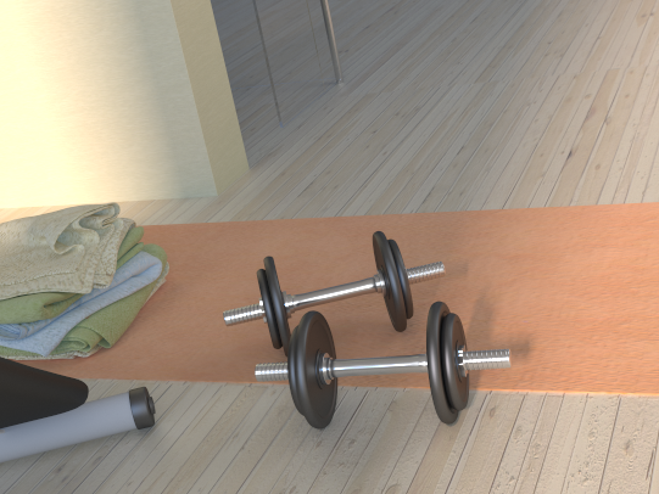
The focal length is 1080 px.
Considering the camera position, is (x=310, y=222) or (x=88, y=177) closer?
(x=310, y=222)

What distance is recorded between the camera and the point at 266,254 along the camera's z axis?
2.33 m

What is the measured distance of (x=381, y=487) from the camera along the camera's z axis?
1482 millimetres

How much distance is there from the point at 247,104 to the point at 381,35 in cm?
85

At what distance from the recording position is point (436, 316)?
1537 millimetres

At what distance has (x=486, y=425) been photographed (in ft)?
5.15

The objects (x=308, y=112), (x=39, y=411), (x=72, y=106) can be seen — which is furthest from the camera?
(x=308, y=112)

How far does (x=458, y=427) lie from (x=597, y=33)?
2.33 m

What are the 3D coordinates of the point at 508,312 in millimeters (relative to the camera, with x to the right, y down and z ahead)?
(305, 110, 1874)

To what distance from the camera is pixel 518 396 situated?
163 cm

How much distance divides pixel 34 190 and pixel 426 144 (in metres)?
1.10

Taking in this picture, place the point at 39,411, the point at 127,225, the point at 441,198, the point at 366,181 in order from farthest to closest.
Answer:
the point at 366,181
the point at 441,198
the point at 127,225
the point at 39,411

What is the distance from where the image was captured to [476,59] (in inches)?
141

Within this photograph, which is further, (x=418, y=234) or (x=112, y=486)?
(x=418, y=234)

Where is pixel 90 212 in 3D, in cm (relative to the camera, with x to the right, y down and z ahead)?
(-48, -7, 213)

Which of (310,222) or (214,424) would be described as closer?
(214,424)

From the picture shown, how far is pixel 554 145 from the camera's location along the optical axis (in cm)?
263

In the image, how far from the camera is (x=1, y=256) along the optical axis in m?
2.17

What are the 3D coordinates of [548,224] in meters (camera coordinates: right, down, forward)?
(0.44, -0.05, 2.19)

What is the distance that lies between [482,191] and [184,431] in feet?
3.32

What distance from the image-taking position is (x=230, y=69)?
12.5ft

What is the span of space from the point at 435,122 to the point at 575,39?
829 mm

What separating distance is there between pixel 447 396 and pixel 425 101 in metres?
1.81
